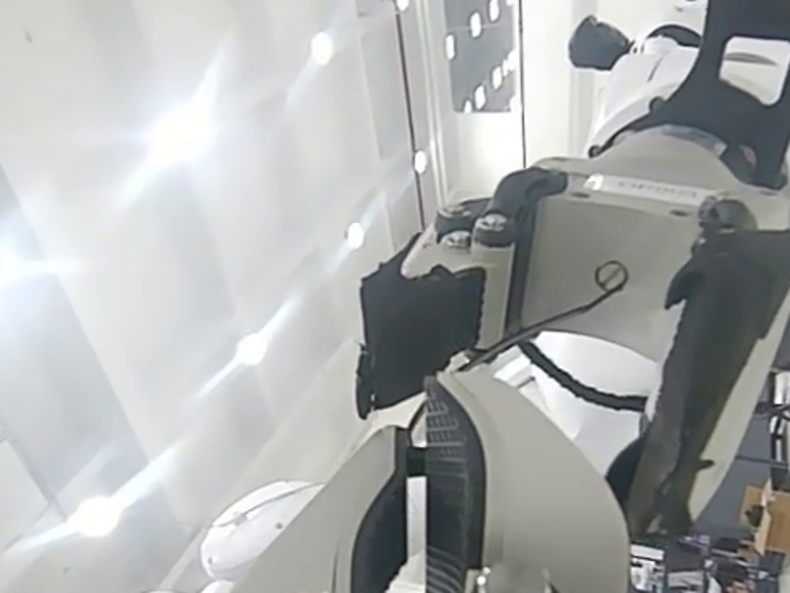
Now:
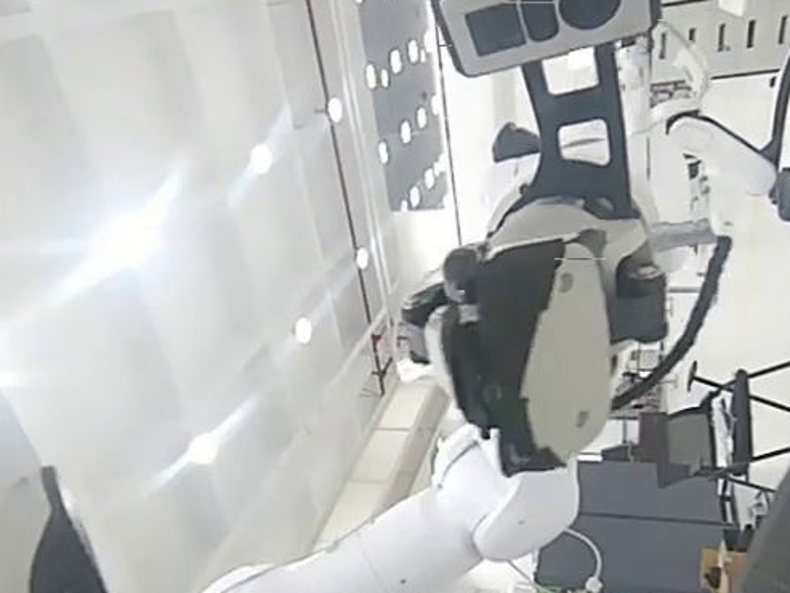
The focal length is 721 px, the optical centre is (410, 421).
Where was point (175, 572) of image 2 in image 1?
[223, 477]
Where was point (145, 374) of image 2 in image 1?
[197, 272]
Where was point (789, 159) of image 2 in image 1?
out of view
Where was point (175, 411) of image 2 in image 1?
[226, 311]
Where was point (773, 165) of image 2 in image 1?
out of view
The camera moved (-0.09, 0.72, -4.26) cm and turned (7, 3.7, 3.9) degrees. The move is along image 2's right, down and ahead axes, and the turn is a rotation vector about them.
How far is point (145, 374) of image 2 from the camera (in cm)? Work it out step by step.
Match in image 1: (197, 272)
Lens distortion: small
With the camera's turn undone = (197, 272) rotated by (-7, -3.7, -3.9) degrees = (143, 376)
Disparity in x = 143 − 145 = -2 px, too small to triangulate
Depth ≈ 555.2 cm
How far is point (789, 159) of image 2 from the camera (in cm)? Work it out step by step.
Match in image 1: out of view, so can't triangulate
Depth ≈ 276.7 cm
